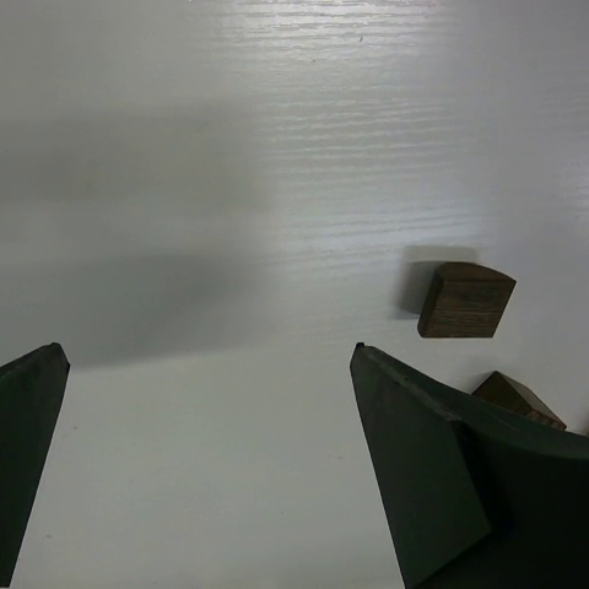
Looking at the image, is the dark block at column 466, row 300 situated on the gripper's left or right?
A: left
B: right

B: right

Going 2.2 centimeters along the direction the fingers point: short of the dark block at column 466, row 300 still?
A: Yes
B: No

A: Yes

